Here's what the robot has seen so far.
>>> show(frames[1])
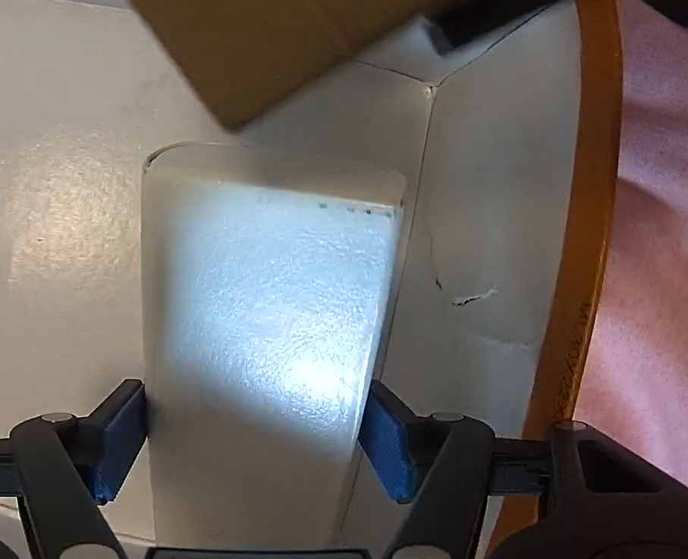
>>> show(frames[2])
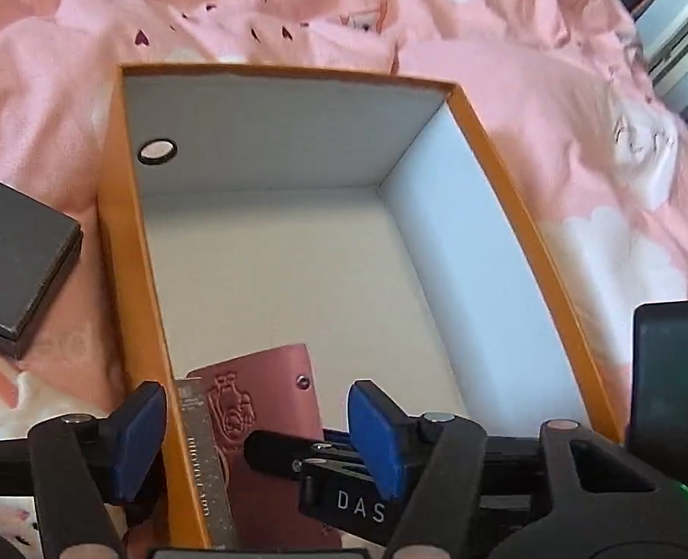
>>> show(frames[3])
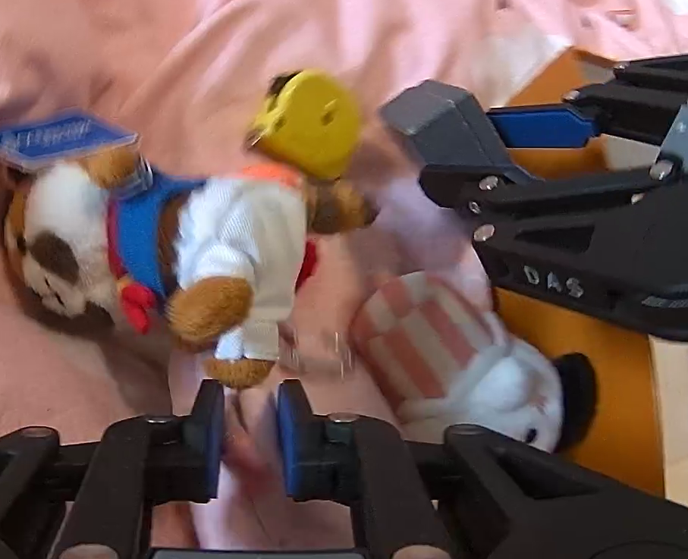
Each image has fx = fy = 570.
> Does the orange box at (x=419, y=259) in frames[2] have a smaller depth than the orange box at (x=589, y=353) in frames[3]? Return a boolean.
False
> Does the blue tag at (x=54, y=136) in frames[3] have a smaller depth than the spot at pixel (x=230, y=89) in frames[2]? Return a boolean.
True
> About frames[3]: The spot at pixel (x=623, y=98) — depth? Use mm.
188 millimetres.
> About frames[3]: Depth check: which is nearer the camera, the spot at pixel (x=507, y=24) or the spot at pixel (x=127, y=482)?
The spot at pixel (x=127, y=482).
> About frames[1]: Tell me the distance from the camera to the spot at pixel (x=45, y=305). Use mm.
174 millimetres.
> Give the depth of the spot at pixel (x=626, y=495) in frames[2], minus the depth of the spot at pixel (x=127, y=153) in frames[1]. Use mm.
-106 millimetres.
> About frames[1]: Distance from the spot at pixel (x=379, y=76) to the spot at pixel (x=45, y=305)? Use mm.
142 millimetres.
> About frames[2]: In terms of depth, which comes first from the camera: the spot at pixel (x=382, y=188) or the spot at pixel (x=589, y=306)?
The spot at pixel (x=589, y=306).
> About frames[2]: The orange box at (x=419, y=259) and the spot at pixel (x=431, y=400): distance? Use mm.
95 millimetres.
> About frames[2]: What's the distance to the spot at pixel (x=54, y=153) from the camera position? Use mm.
280 millimetres.
